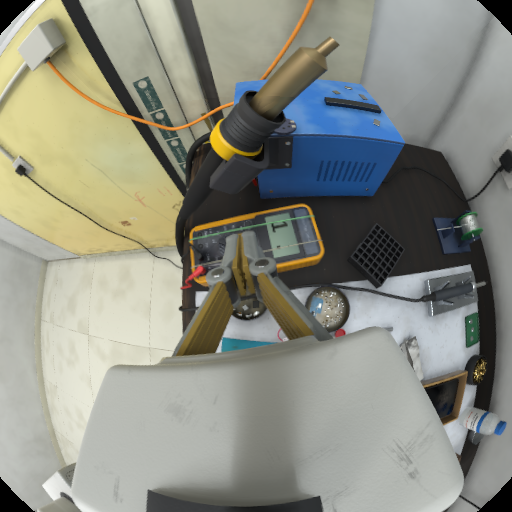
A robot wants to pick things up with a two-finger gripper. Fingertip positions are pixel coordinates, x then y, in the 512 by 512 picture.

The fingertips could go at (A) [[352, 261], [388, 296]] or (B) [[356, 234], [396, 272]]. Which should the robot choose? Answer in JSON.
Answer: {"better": "B", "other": "finger_hits_object"}

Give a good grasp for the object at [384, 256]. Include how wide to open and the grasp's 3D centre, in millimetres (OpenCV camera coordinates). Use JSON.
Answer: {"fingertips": [[356, 237], [394, 273]], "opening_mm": 86, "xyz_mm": [187, -1, 279]}

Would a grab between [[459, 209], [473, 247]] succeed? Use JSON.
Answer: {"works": true}

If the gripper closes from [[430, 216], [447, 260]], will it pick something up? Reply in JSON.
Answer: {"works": false, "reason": "slips"}

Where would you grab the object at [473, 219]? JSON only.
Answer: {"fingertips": [[458, 209], [471, 247]]}

